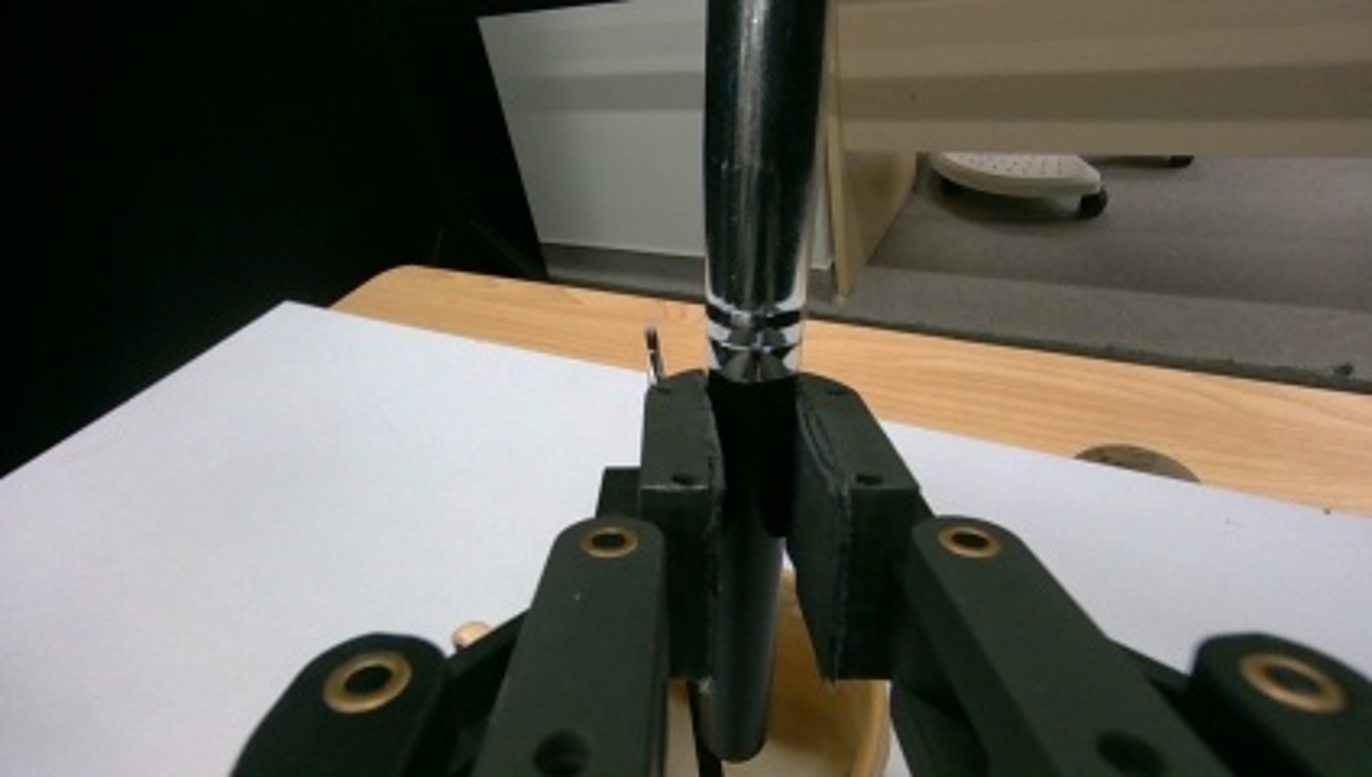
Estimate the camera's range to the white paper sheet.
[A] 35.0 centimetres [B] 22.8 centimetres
A

